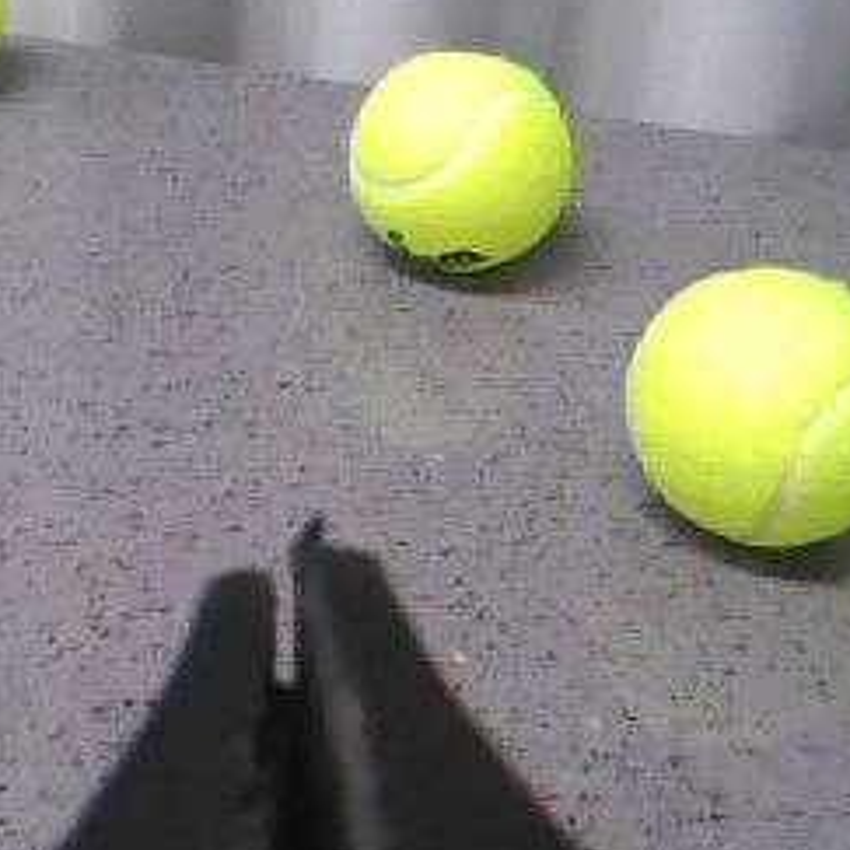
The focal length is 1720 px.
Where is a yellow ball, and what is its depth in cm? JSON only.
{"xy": [771, 383], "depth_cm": 39.1}
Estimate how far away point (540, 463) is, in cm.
44.5
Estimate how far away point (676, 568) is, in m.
0.412
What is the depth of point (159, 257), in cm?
52.5
